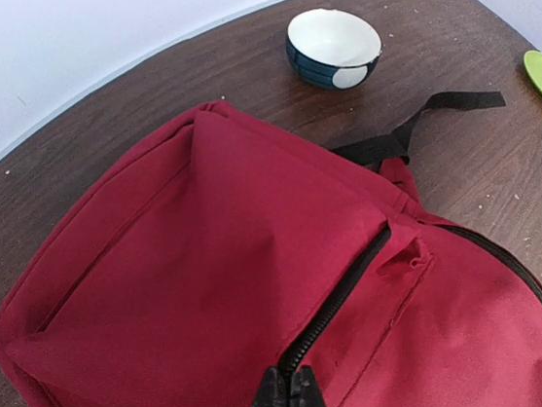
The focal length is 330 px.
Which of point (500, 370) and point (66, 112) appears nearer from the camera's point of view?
point (500, 370)

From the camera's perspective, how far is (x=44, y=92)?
14.13 inches

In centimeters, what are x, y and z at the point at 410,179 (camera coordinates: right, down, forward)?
(14.7, -2.6, 32.5)

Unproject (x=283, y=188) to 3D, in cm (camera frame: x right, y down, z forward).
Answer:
(0.7, -0.8, 17.8)

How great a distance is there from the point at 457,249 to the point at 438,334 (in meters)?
0.057

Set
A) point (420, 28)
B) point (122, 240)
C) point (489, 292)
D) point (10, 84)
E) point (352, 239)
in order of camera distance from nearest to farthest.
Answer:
point (352, 239) < point (489, 292) < point (122, 240) < point (10, 84) < point (420, 28)

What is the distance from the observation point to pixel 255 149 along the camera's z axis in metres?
0.201

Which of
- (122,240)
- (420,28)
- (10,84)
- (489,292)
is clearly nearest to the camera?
(489,292)

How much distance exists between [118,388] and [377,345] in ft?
0.536

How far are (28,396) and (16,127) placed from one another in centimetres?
36.7

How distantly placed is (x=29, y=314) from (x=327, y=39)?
0.415 m

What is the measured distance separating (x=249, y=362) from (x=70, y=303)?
160 millimetres

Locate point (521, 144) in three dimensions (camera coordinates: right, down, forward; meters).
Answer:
(0.350, -0.086, 0.363)

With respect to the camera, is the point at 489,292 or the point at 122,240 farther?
the point at 122,240

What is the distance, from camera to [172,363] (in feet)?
0.579

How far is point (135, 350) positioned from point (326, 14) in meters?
0.408

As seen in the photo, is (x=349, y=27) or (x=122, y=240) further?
(x=349, y=27)

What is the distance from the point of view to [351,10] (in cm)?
46.3

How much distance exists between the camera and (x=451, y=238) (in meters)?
0.193

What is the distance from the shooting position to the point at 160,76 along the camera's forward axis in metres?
0.396

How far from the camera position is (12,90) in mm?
320

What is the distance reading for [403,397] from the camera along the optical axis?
16.0 cm

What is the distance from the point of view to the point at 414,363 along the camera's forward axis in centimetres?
16.7
